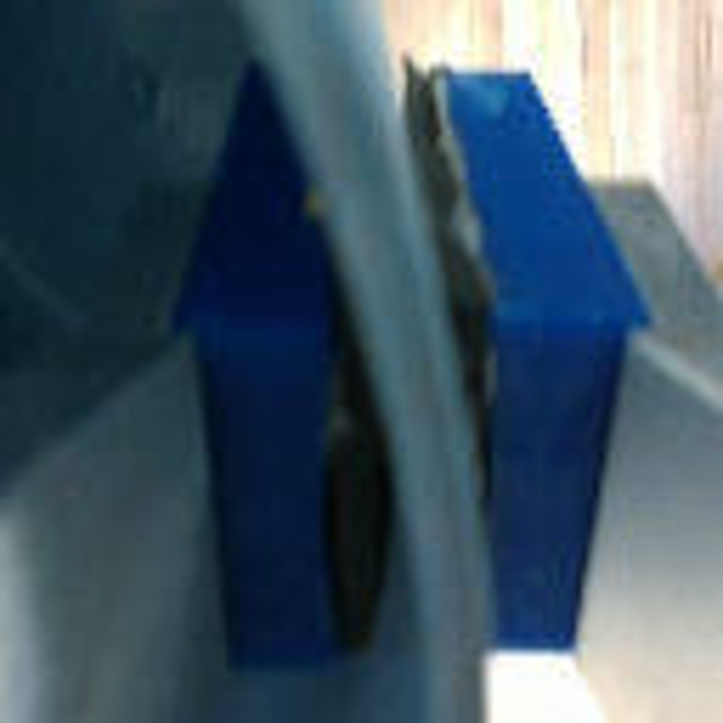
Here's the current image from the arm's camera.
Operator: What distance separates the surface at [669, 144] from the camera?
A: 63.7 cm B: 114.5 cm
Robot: A: 63.7 cm
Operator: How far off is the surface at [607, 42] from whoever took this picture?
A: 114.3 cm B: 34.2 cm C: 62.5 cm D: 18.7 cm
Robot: C: 62.5 cm
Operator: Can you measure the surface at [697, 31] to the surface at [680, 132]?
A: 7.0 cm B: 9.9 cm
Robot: A: 7.0 cm
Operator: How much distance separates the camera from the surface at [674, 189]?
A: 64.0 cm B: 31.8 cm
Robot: A: 64.0 cm
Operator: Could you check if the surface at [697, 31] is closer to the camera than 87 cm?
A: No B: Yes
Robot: B: Yes
